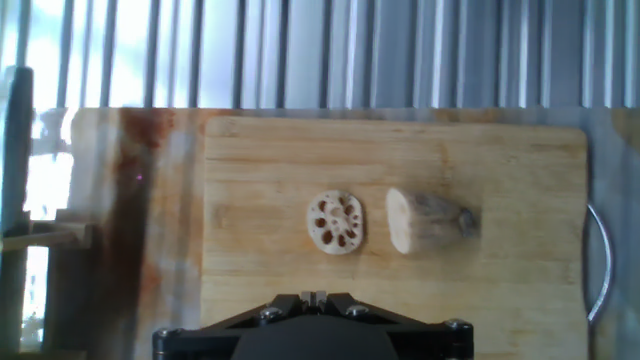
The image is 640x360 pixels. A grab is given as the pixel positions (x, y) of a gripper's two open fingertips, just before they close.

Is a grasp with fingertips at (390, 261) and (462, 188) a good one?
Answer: Yes

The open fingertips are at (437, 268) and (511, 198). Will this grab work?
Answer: No

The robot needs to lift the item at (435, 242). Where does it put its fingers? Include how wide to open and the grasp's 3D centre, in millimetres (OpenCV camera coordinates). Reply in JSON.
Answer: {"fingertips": [[428, 180], [431, 258]], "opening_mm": 66, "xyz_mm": [90, 37, 382]}

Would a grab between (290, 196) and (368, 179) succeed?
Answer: No

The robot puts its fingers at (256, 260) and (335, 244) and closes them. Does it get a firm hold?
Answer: No

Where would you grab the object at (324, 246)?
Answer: [[301, 244], [363, 201]]

